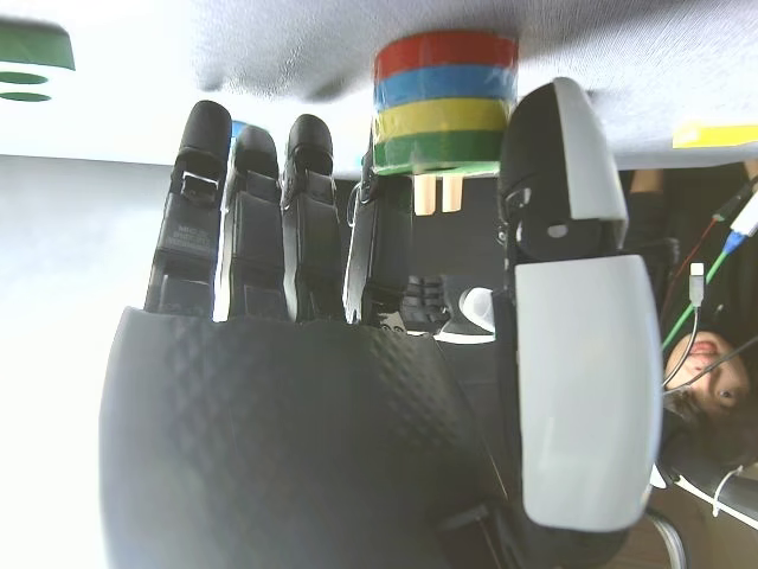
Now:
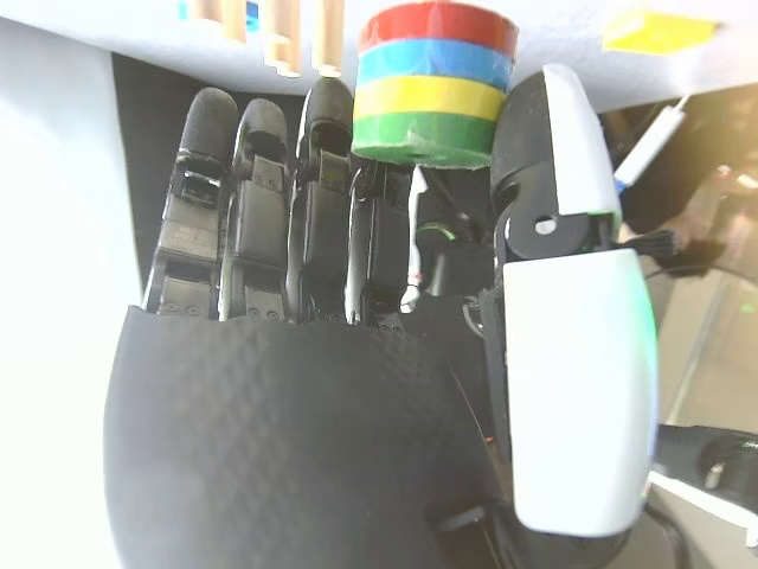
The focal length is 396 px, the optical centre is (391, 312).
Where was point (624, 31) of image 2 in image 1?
[683, 138]
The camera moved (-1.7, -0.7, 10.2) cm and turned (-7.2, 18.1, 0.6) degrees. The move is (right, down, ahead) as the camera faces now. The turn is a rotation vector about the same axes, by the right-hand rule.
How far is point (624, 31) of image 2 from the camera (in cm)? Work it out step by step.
Same point in image 1: (683, 138)
Lens distortion: too large to triangulate
Depth ~ 22.8 cm
